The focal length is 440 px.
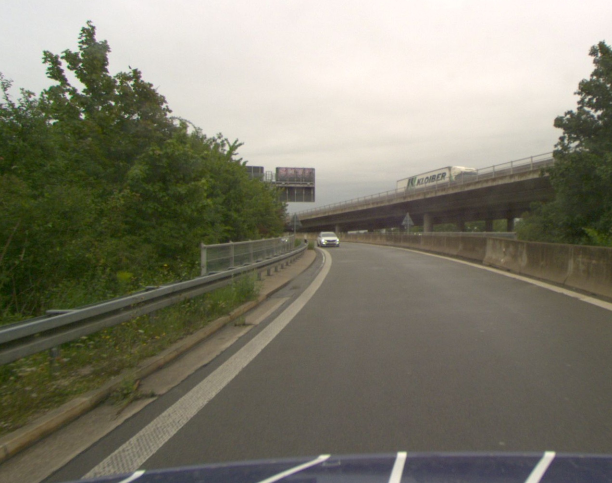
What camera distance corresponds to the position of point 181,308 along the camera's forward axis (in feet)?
24.8

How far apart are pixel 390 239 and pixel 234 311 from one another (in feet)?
105

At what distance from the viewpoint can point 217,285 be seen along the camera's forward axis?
9192mm

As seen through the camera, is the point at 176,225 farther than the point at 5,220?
Yes

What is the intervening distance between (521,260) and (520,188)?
1074 inches

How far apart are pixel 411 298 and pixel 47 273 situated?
7170 millimetres

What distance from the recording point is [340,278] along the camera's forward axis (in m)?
15.3

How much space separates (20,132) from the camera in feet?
41.0

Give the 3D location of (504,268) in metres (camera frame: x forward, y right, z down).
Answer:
(13.88, 6.79, 0.95)

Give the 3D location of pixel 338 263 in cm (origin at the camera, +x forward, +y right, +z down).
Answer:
(2267, 188, 112)

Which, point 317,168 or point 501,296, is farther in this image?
point 317,168

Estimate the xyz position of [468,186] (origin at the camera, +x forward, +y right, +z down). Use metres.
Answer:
(39.34, 15.55, -5.24)

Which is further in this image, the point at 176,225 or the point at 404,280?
the point at 176,225

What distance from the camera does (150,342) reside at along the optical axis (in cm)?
704

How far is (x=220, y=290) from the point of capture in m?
9.44

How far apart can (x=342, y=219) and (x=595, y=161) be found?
228ft

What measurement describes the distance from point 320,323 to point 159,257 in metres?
6.76

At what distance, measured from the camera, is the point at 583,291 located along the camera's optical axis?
850 centimetres

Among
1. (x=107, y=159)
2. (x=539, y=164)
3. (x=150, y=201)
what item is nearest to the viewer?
(x=150, y=201)

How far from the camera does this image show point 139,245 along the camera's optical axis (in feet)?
37.1

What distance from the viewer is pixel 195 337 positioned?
7.41 m

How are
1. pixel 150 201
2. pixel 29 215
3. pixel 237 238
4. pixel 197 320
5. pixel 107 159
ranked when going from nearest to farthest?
pixel 29 215 → pixel 197 320 → pixel 150 201 → pixel 107 159 → pixel 237 238

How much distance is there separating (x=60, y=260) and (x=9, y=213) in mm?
1027
